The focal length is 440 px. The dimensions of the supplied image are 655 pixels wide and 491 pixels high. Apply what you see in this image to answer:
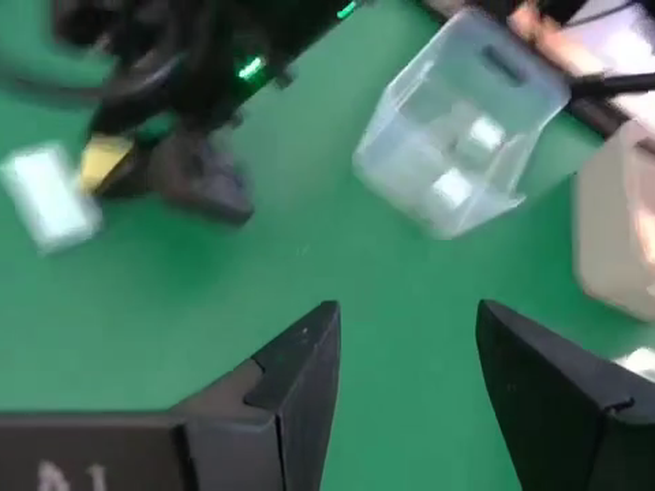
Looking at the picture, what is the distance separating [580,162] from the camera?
52.0 cm

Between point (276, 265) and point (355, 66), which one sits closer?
point (276, 265)

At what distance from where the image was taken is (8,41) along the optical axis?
32.6 cm

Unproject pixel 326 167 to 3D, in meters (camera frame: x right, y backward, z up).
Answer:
(0.000, -0.379, 0.067)

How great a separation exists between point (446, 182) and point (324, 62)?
18.2 cm

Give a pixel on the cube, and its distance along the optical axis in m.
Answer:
(101, 162), 0.267 m

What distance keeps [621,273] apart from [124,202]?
1.411 ft

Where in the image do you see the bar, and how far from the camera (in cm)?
[51,198], 27.8 cm

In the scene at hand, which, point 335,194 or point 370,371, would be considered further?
point 335,194

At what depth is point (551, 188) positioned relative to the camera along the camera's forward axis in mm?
480

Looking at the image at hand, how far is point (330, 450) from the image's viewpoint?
0.946 feet

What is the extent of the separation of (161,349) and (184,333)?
16mm

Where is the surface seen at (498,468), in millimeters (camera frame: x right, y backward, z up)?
(128, -316, -167)

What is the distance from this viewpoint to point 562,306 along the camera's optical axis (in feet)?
1.349

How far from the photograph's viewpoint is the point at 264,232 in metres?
0.334

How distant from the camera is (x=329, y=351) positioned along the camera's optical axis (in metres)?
0.086

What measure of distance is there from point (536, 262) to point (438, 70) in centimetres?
22.8

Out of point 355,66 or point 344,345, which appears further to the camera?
point 355,66

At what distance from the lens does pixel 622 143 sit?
449 millimetres
